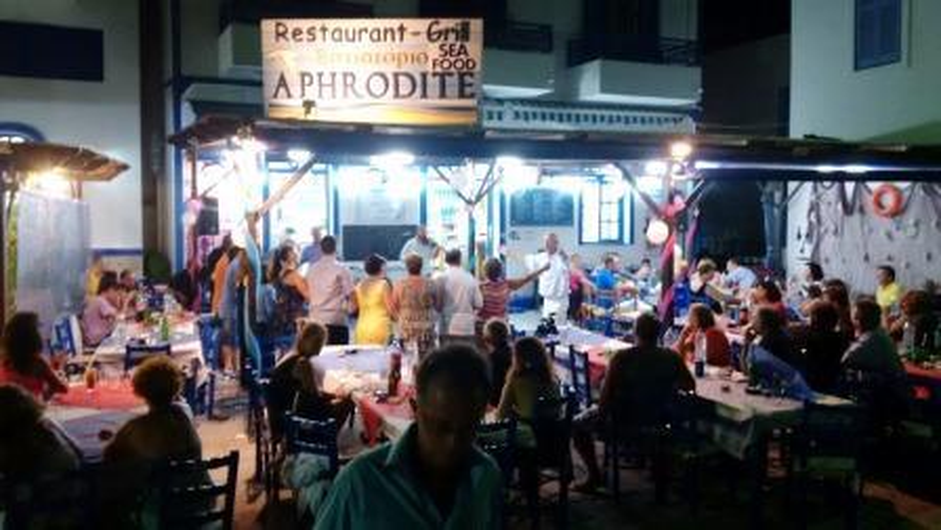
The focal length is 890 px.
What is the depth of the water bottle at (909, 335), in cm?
920.7
